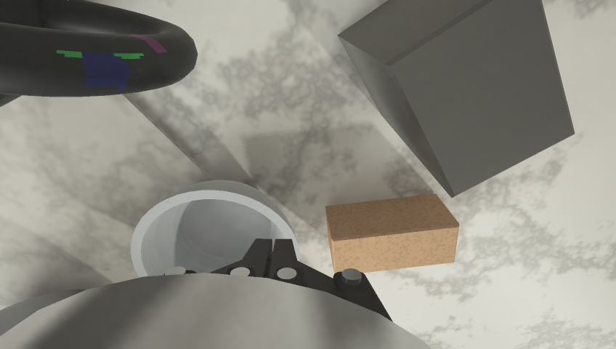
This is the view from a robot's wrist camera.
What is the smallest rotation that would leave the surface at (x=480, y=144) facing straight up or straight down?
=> 0°
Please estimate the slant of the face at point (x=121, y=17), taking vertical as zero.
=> 47°
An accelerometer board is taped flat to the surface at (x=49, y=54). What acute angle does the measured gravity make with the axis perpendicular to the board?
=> 41°
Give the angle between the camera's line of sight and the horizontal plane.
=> 62°
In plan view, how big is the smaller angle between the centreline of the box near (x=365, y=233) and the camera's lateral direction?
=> 6°
